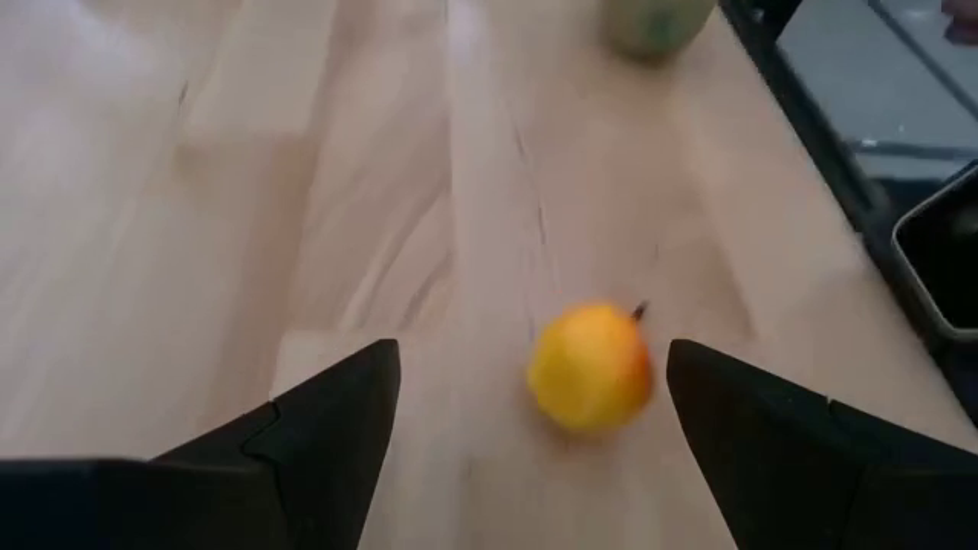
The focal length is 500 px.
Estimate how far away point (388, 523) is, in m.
0.113
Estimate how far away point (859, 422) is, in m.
0.067
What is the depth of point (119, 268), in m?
0.140
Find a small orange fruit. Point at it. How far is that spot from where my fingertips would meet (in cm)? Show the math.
Where the fingertips would meet: at (539, 365), depth ≈ 11.0 cm
Small orange fruit: at (592, 367), depth ≈ 11.1 cm
Forward = object depth - fingertip depth = 11.1 - 11.0 = 0.1 cm
Right of the fingertips ≈ 1.2 cm
Down from the fingertips ≈ 0.1 cm
Distance = √(forward² + right² + down²) = √(0.1² + 1.2² + 0.1²) = 1.2 cm
